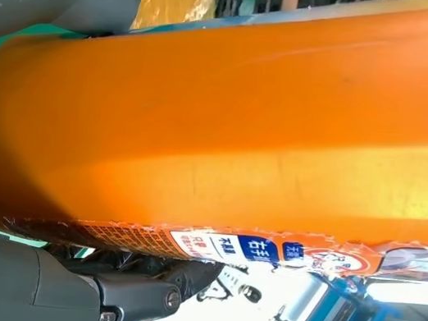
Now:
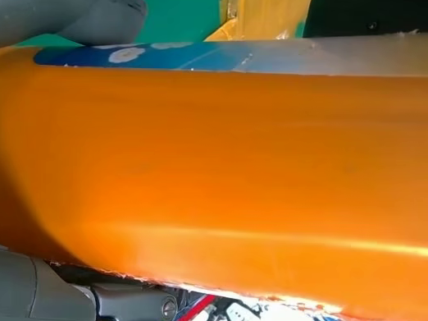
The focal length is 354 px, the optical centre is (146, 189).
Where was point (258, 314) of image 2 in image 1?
[246, 270]
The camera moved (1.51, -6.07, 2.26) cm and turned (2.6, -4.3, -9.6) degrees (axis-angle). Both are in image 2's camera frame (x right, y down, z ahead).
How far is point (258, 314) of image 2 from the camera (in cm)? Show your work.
Match in image 1: (246, 270)
Lens distortion: small
Without the rotation = (246, 270) rotated by (-2.6, 4.3, 9.6) degrees = (260, 308)
Shift in y = 308 - 314 = -6 px, too small to triangulate
Estimated depth ≈ 385.9 cm
